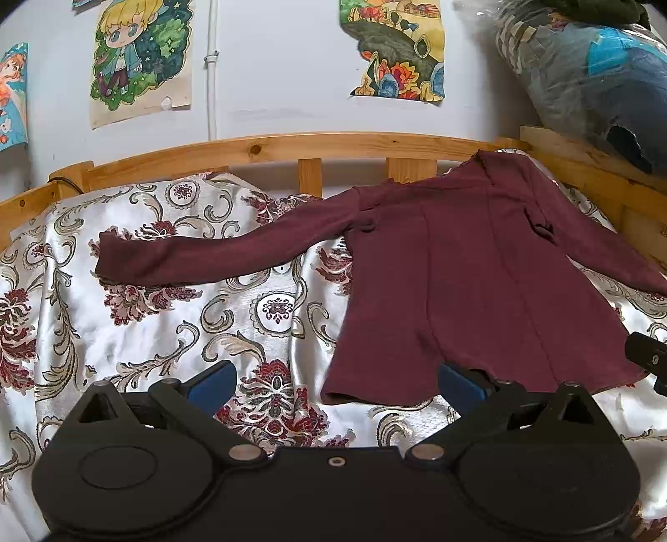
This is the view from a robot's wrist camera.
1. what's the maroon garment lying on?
the patterned bedspread
2. What's the depth of the floral satin bedspread at column 138, row 334 in this frame?
29.9 centimeters
3. What depth does the camera see pixel column 378, row 264 at?
41.6 centimeters
4. How much distance separates the camera from pixel column 465, row 375?
11.1 centimeters
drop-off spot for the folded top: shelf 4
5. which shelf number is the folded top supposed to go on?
it should go on shelf 4.
6. Estimate the distance between the camera and pixel column 591, row 276.
36.5 centimeters
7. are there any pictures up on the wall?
yes, there are a few colorful ones up there.
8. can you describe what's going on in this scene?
a dark maroon long-sleeved top is spread out on a shiny white cover with red and gold floral patterns, with a wooden rail behind it. colorful cartoon pictures hang on the pale wall, and a clear plastic bag stuffed with fabric sits in the upper right. a black gripper with blue pads shows at the bottom.
